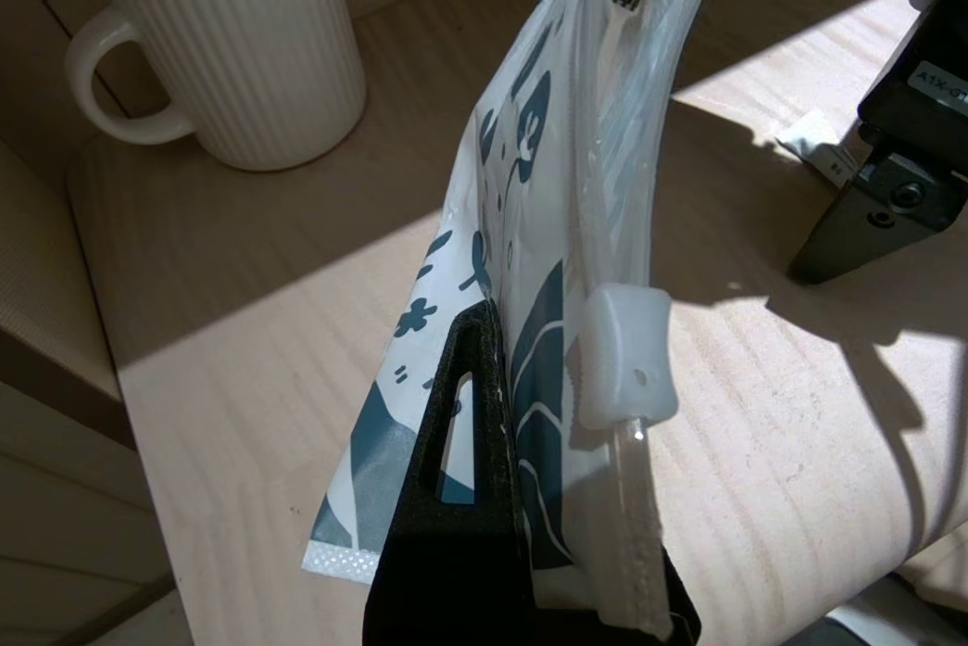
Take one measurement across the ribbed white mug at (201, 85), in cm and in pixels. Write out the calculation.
Real span ≈ 12.5 cm
Endpoints: (70, 85), (364, 85)
Span in the image = 364 - 70 = 294 px
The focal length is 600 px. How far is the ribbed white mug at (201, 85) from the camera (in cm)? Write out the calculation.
Depth = focal length × real span / span in the image = 600 × 12.5 / 294 = 25.5 cm
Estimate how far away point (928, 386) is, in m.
0.22
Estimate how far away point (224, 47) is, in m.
0.23
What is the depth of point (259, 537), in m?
0.22
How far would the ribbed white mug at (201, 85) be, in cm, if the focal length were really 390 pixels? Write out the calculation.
Depth = focal length × real span / span in the image = 390 × 12.5 / 294 = 16.6 cm
